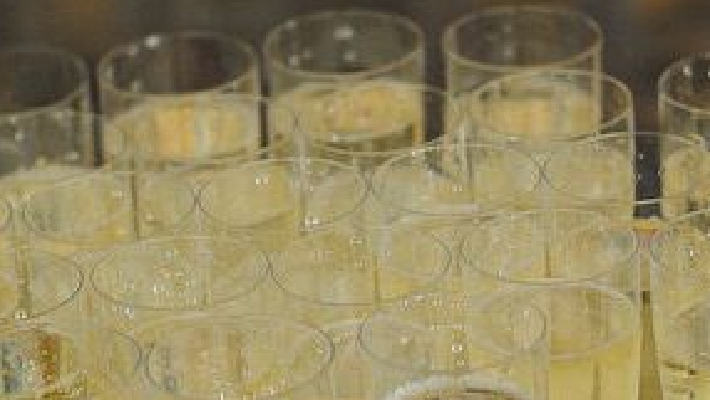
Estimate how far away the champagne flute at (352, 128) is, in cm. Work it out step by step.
Opposite edges: (267, 125), (438, 108)
Real span ~ 8.2 cm
Apparent span = sqrt((438 - 267)**2 + (125 - 108)**2) = 172 px
Focal length ~ 2730 px
Distance from the camera = focal length * real span / apparent span = 2730 * 8.2 / 172 = 130.2 cm
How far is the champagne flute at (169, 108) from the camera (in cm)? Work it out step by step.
Opposite edges: (98, 100), (261, 100)
Real span ~ 8.0 cm
Apparent span = 261 - 98 = 163 px
Distance from the camera = focal length * real span / apparent span = 2730 * 8.0 / 163 = 134.0 cm
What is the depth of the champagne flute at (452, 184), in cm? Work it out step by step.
Opposite edges: (369, 191), (538, 166)
Real span ~ 7.6 cm
Apparent span = sqrt((538 - 369)**2 + (191 - 166)**2) = 171 px
Distance from the camera = focal length * real span / apparent span = 2730 * 7.6 / 171 = 121.3 cm
